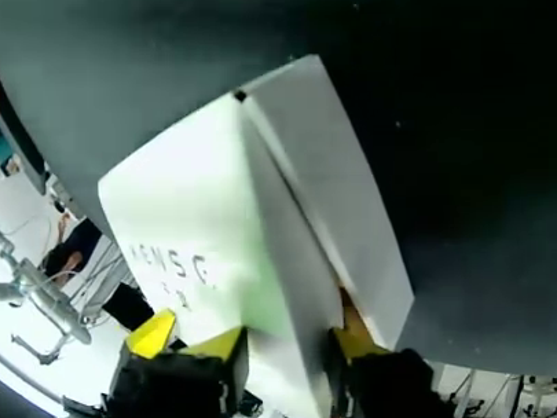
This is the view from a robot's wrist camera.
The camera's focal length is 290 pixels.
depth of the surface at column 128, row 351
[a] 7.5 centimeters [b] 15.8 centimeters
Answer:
[b]
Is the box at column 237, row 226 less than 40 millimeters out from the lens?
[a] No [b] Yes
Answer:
[a]
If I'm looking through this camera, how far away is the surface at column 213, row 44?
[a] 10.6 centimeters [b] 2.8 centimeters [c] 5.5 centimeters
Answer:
[a]
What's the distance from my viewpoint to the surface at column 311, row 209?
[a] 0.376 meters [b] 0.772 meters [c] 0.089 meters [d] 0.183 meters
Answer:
[c]
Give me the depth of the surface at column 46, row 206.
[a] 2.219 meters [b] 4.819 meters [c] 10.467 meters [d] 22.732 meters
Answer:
[a]
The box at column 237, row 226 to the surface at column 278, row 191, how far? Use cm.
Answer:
1.6 centimeters
